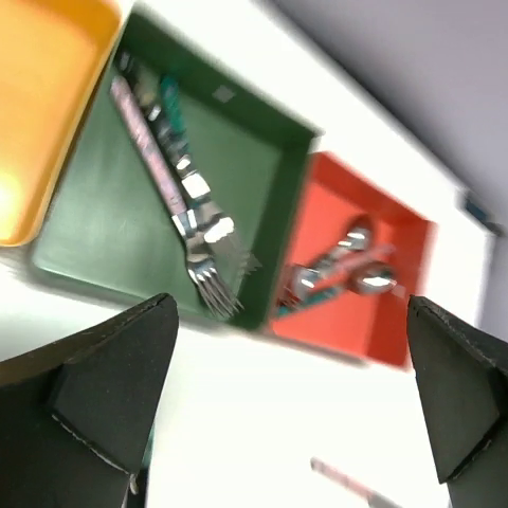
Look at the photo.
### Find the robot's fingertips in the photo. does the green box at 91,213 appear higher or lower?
higher

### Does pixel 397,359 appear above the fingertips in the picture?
no

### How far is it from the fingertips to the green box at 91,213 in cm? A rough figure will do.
26 centimeters

